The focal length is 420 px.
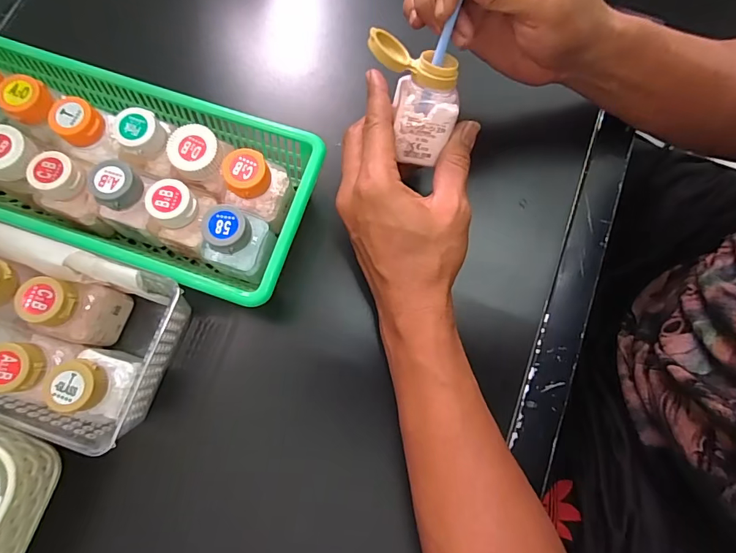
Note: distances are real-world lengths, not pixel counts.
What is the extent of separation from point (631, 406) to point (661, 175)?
0.29 m

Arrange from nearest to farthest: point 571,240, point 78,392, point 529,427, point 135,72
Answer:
point 78,392 < point 529,427 < point 571,240 < point 135,72

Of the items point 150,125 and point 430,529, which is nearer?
point 430,529

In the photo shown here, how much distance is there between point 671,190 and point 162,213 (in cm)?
56.1

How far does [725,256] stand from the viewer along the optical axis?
1.229 feet

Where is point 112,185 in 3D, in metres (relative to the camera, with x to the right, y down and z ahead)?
(-0.168, -0.060, 0.276)

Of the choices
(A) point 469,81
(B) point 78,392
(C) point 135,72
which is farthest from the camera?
(C) point 135,72

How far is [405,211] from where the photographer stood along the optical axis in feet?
0.89

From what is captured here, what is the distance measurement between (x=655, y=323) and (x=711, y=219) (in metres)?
0.15

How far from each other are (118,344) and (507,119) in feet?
1.36

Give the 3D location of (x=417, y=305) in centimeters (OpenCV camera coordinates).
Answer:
(3.2, 1.9, 27.8)

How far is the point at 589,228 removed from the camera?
1.188ft

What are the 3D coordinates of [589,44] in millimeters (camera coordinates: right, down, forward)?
(149, -156, 286)

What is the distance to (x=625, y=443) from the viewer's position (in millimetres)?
424

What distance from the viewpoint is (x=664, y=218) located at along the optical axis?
50.3 centimetres

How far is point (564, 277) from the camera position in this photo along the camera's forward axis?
0.35m

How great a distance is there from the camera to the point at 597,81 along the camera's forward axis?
1.061 feet

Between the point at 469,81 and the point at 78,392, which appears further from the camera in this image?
the point at 469,81

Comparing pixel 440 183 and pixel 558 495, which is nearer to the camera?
pixel 440 183

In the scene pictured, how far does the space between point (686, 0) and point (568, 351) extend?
1.01 m

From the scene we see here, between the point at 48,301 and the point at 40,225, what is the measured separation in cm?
6.6

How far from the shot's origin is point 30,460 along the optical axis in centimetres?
27.5

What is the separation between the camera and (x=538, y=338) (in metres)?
0.34
